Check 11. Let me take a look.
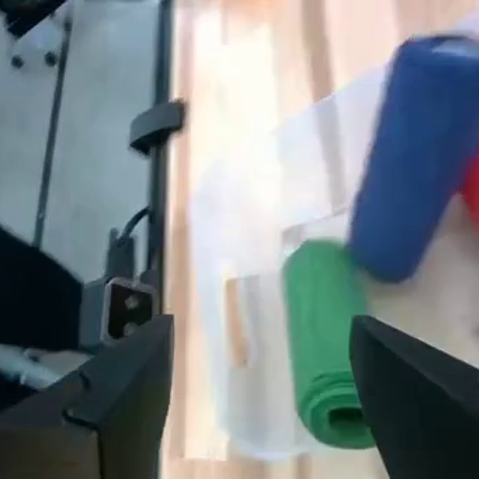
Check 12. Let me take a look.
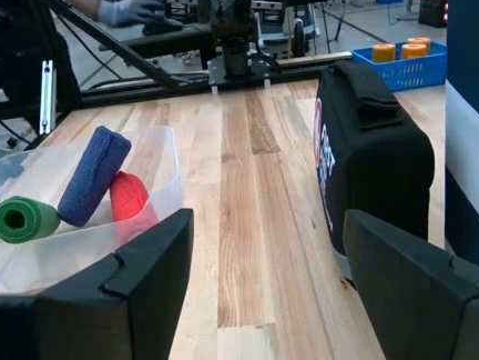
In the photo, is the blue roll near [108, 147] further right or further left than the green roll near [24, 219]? Right
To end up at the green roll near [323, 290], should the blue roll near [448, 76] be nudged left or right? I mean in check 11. Left
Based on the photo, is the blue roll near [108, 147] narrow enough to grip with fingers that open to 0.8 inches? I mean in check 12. No
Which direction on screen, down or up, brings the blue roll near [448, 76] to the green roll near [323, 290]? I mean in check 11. Down
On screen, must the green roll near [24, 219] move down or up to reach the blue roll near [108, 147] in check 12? Up
